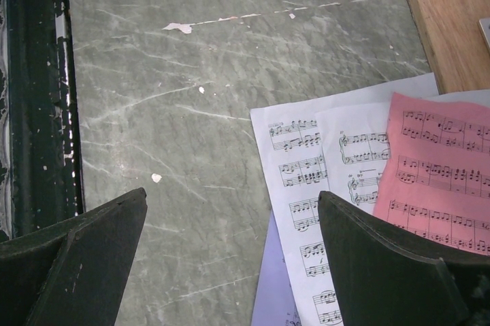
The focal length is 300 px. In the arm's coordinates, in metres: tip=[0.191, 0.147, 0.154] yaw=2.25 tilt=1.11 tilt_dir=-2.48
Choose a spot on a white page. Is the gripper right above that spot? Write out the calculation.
White page: pixel (287, 137)
Going straight down, the gripper lands at: (231, 215)
Error right in the image ~ 0.058 m
Error up in the image ~ 0.082 m
Image right, in the arm's axes = (cos(yaw), sin(yaw)) = (cos(2.25), sin(2.25)) = (-0.628, 0.778)
Image up, in the arm's axes = (-sin(yaw), cos(yaw)) = (-0.778, -0.628)
Move = error right * image right + error up * image up = 0.058 * (-0.628, 0.778) + 0.082 * (-0.778, -0.628) = (-0.100, -0.006) m
New position = tip + move = (0.191, 0.147) + (-0.100, -0.006) = (0.091, 0.141) m
Length of the move = sqrt((-0.100)**2 + (-0.006)**2) = 0.100 m
Lined up (within 0.02 m)? 0.100 >= 0.02, so no
